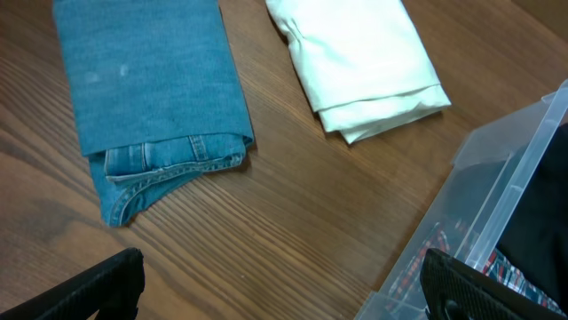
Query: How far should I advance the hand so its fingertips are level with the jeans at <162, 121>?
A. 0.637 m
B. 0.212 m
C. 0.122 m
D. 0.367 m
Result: B
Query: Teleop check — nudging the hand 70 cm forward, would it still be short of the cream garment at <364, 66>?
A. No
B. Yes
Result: A
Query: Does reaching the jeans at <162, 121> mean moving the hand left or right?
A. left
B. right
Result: A
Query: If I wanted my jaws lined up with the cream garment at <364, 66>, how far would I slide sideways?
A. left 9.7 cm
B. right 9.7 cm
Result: B
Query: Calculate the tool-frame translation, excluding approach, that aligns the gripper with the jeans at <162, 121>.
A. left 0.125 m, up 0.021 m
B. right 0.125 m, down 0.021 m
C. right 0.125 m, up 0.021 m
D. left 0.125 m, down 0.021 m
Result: D
